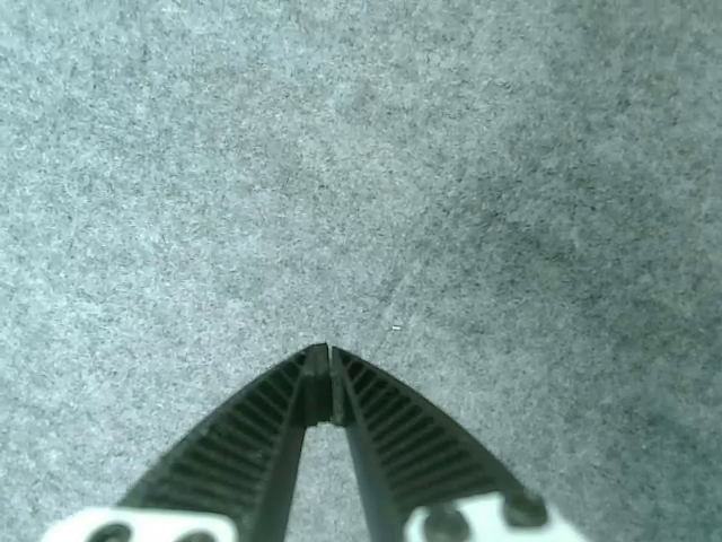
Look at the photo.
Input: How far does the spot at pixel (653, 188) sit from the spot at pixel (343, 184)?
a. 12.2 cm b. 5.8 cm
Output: a.
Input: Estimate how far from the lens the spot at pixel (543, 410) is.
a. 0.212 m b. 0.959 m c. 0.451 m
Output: a.
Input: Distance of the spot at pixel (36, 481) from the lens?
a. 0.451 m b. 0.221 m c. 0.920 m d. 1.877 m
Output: b.
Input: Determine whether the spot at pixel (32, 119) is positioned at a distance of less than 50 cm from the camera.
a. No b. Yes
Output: b.
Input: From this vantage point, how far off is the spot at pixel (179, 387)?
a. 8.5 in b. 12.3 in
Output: a.
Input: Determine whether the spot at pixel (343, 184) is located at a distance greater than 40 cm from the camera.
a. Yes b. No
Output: b.
